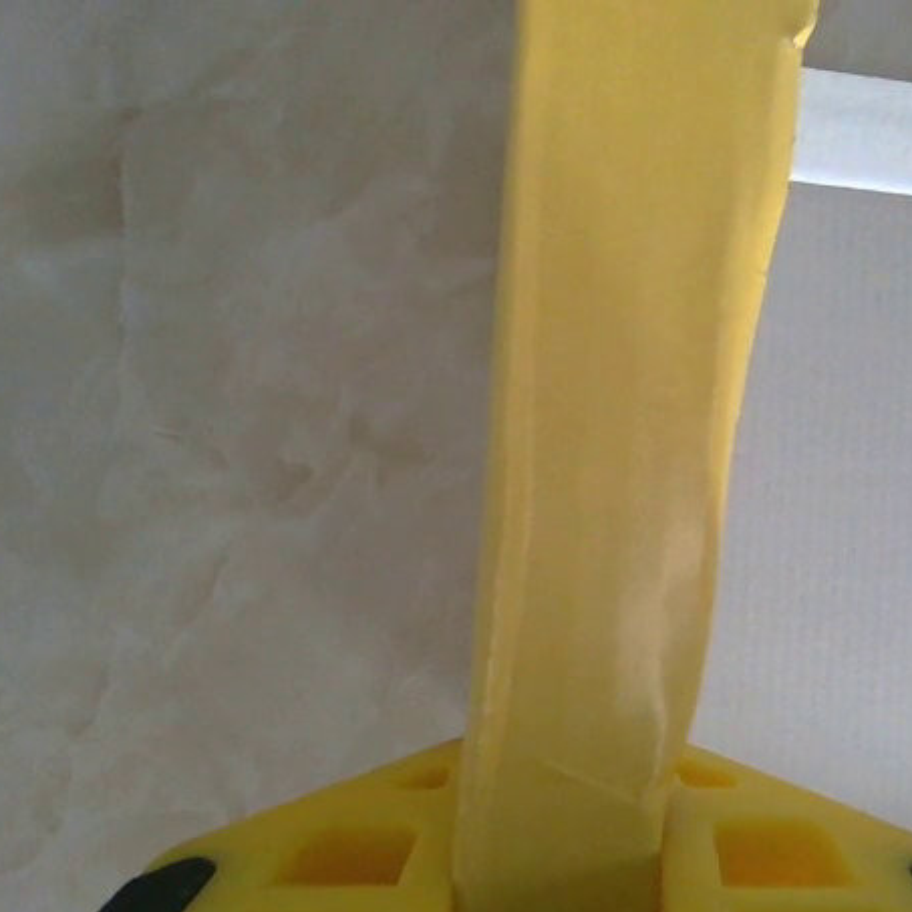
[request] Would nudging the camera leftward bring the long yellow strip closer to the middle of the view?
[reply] no
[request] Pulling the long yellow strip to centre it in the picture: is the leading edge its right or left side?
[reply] left
